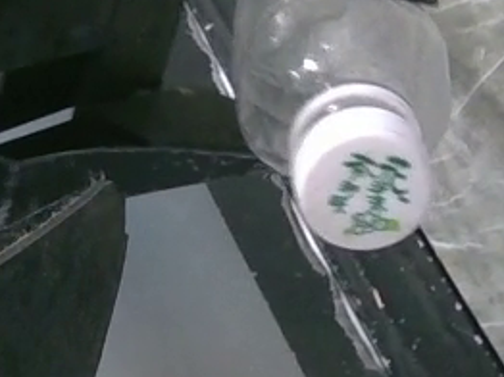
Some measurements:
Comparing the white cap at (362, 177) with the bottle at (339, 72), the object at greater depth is the bottle.
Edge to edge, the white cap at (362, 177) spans 1.1 inches.
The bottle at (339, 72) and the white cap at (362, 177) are 1.4 inches apart.
